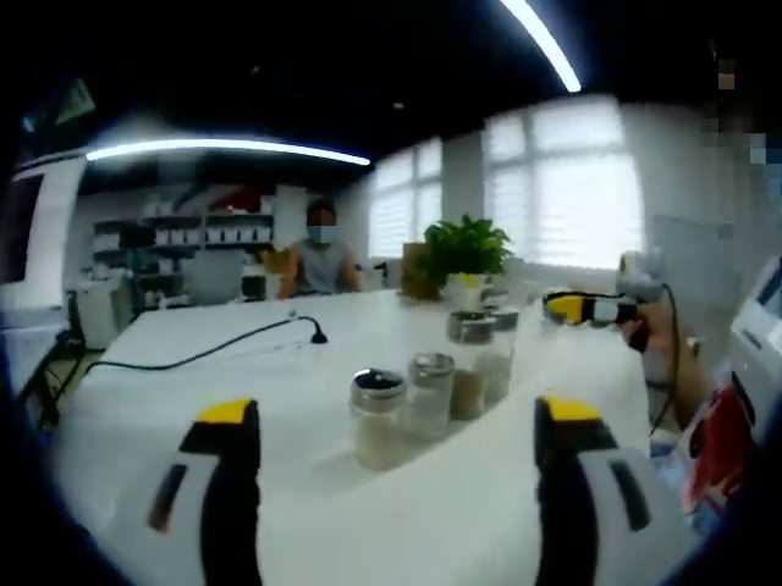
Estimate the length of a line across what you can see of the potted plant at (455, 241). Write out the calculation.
True size ≈ 29.9 cm
Edges: (439, 222), (485, 279)
Size in pixels = √((485 - 439)² + (279 - 222)²) = 73 px
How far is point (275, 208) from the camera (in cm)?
462.0
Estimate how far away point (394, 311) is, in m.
0.87
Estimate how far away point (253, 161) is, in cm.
398.2
